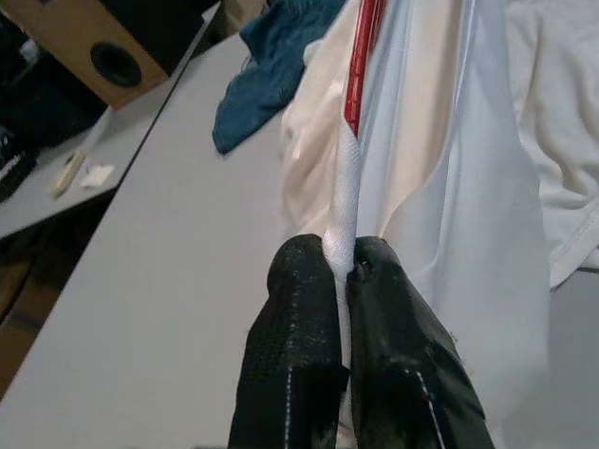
The camera is separated from the spot at pixel (334, 312) by 0.067 meters.
Depth-wise, the spot at pixel (32, 32) exceeds the spot at pixel (207, 159) by 0.304 meters.
Measured in 3D, the distance from the spot at pixel (350, 296) to the spot at pixel (334, 312) is 0.009 meters.
Judging by eye, the spot at pixel (237, 83) is 0.573 meters from the camera.
The spot at pixel (108, 17) is at a depth of 0.784 meters.
